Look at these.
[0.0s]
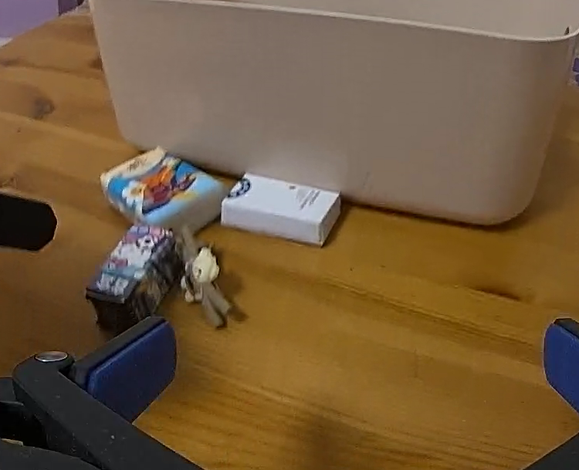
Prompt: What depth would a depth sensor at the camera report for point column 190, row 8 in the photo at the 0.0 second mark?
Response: It's about 272 mm away.

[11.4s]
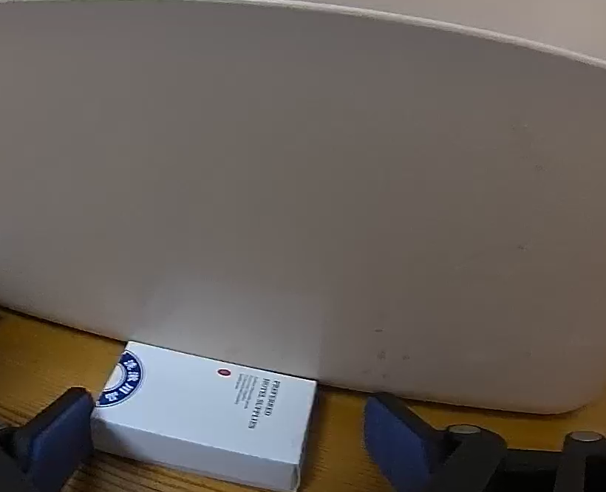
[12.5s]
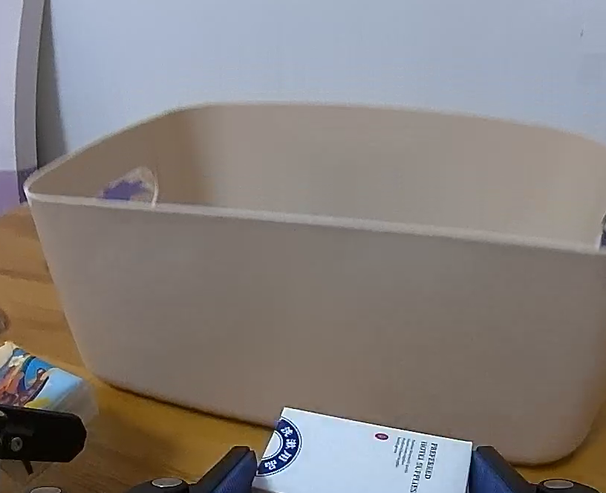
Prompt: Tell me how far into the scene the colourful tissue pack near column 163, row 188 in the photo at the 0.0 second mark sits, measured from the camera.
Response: Looks like 313 mm.

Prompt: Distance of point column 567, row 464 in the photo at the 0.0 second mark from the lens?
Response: 61 mm, roughly.

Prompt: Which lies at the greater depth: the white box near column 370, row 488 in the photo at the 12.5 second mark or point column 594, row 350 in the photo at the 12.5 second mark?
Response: That would be point column 594, row 350 in the photo at the 12.5 second mark.

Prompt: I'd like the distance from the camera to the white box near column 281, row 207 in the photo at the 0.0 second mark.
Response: Estimated at 307 mm.

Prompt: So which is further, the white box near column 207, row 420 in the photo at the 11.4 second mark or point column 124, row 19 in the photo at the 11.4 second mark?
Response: It would be the white box near column 207, row 420 in the photo at the 11.4 second mark.

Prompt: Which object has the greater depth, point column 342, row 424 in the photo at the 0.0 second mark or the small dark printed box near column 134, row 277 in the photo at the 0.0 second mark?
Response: The small dark printed box near column 134, row 277 in the photo at the 0.0 second mark, I'd say.

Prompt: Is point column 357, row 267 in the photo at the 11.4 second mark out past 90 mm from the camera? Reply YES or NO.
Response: YES

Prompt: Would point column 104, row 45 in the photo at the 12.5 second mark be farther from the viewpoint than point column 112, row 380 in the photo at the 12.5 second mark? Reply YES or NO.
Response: YES

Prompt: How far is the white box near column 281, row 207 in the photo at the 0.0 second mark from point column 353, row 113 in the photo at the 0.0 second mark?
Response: Best guess: 65 mm.

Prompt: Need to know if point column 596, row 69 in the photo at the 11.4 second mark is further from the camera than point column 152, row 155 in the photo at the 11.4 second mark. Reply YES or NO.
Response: NO

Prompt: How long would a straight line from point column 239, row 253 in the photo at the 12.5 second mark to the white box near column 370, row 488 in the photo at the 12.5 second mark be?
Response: 103 mm

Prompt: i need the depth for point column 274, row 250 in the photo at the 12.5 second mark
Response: I'd say 194 mm.

